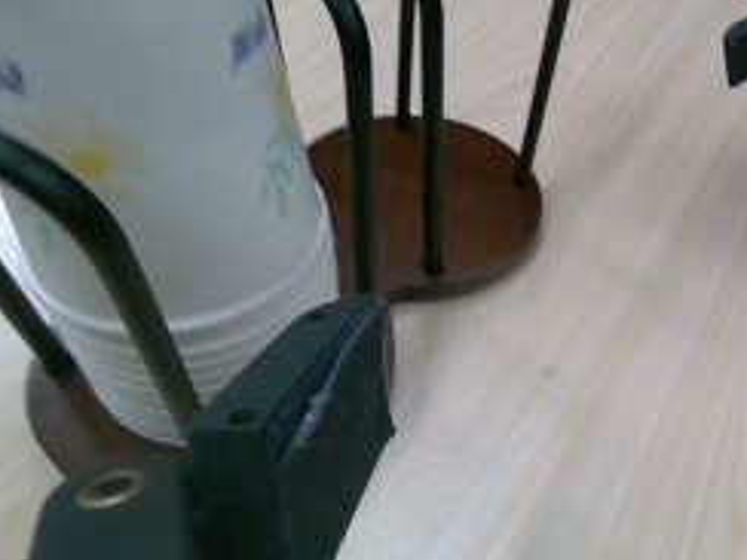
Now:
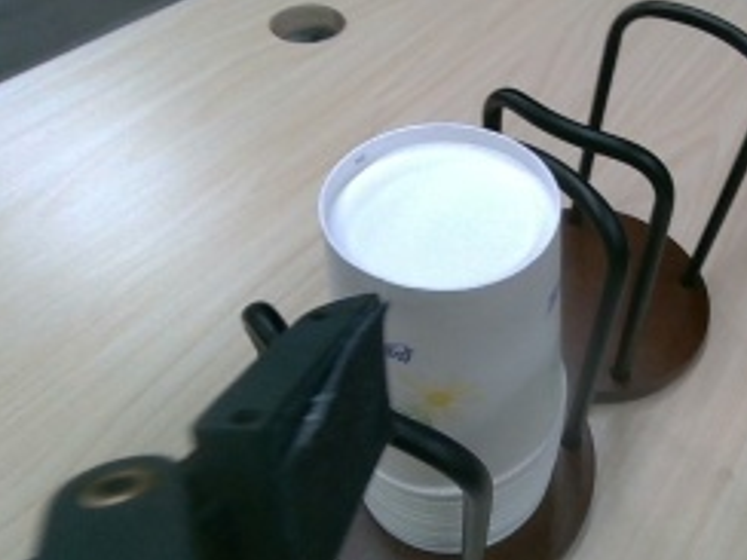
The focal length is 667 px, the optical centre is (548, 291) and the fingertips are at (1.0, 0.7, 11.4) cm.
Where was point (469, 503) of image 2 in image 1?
[103, 275]
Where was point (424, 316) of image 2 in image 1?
[22, 12]
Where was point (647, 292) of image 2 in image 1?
[438, 148]
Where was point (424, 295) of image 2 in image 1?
out of view
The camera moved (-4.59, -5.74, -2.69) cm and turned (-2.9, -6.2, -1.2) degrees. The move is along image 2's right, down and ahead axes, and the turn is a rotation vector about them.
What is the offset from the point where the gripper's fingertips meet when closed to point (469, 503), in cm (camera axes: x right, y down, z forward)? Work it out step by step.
In image 1: (103, 275)
Lens distortion: small
With the camera's turn undone = (103, 275) rotated by (2.9, 6.2, 1.2) degrees = (200, 235)
Disparity in x = 200 - 469 = -269 px
Pixels from centre = 200 - 548 = -348 px
Depth = (focal length * move right - pixels from centre * move ahead) / disparity = (667 * (-4.59) - (-348) * (-2.69)) / (-269) = (-3061.53 - 936.12) / (-269) = -3997.65 / (-269) = 14.9 cm
Right of the camera = (x - centre x) * depth / focal length = (469 - 548) * 14.9 / 667 = -1.8 cm
Down from the camera = (y - centre y) * depth / focal length = (503 - 291) * 14.9 / 667 = 4.7 cm
Offset = (right, down, depth) - fingertips = (-1.8, 4.7, 14.9) - (1.0, 0.7, 11.4) = (-2.8, 4.0, 3.5) cm
Between the fingers? no
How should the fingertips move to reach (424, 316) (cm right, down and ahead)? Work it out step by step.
In image 1: (22, 12)
Lens distortion: small
With the camera's turn undone = (22, 12) rotated by (2.9, 6.2, 1.2) degrees = (126, -16)
Disparity in y = -16 - 316 = -332 px
Pixels from centre = -16 - 291 = -307 px
Depth = (focal length * move down - pixels from centre * move ahead) / disparity = (667 * (-5.74) - (-307) * (-2.69)) / (-332) = (-3828.58 - 825.83) / (-332) = -4654.41 / (-332) = 14.0 cm
Right of the camera = (x - centre x) * depth / focal length = (424 - 548) * 14.0 / 667 = -2.6 cm
Down from the camera = (y - centre y) * depth / focal length = (316 - 291) * 14.0 / 667 = 0.5 cm
Offset = (right, down, depth) - fingertips = (-2.6, 0.5, 14.0) - (1.0, 0.7, 11.4) = (-3.6, -0.2, 2.6) cm
Between the fingers? no
